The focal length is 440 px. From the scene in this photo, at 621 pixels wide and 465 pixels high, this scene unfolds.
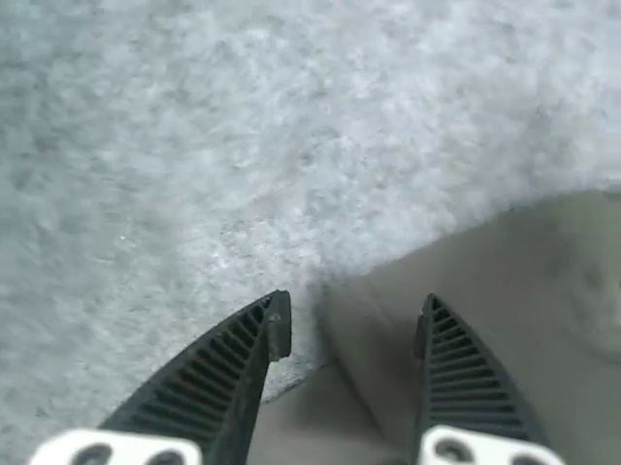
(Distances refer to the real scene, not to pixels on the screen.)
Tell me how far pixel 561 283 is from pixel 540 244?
0.047 feet

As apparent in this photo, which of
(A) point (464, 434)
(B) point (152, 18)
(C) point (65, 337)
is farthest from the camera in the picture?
(C) point (65, 337)

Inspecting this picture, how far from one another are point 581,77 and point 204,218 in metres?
0.127

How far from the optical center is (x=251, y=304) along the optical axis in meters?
0.122

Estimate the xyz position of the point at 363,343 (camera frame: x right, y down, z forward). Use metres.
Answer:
(0.015, 0.039, 0.154)

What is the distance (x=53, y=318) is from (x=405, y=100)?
132 millimetres

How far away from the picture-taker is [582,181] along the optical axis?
148mm

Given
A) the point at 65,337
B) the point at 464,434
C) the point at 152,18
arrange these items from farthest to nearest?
the point at 65,337
the point at 152,18
the point at 464,434

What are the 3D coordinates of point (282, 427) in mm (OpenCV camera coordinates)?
(-13, 67, 151)

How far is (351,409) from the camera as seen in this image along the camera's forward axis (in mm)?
155

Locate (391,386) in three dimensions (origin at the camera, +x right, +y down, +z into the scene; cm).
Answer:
(2.5, 5.3, 15.2)

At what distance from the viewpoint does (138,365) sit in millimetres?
149

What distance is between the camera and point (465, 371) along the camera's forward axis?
96mm

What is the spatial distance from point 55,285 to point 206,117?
0.072 m

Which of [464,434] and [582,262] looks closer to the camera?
[464,434]

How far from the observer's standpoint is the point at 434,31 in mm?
130

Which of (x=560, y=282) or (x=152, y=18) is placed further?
(x=560, y=282)

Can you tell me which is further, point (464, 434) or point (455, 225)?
point (455, 225)

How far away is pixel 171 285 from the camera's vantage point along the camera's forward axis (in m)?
0.143

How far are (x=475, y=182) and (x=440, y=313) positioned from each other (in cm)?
4.9

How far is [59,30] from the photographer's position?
0.120 m

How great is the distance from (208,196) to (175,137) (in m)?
0.020

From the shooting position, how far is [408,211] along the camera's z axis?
144mm
